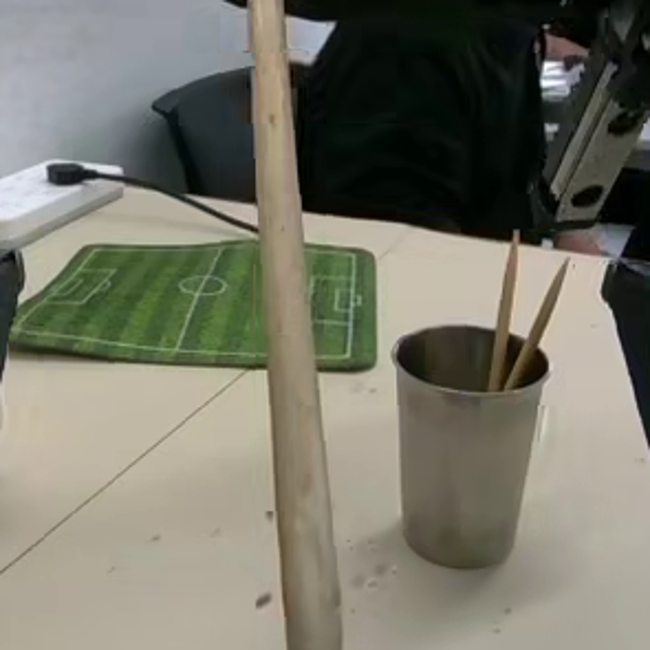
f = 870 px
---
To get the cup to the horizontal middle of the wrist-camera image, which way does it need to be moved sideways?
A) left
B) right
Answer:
A)
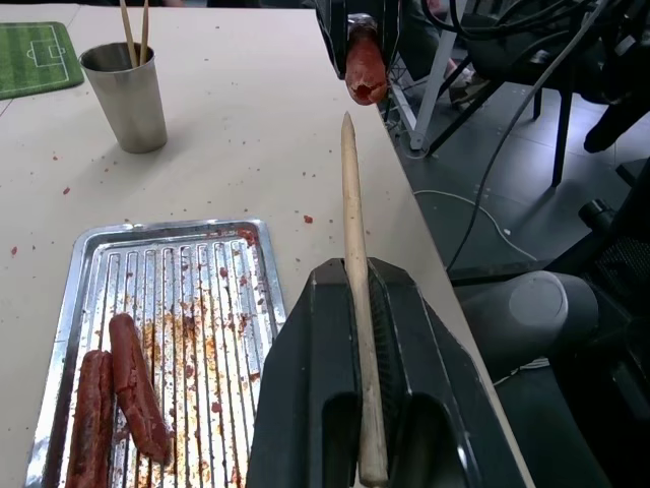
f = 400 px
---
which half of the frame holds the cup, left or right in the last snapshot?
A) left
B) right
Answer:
A)
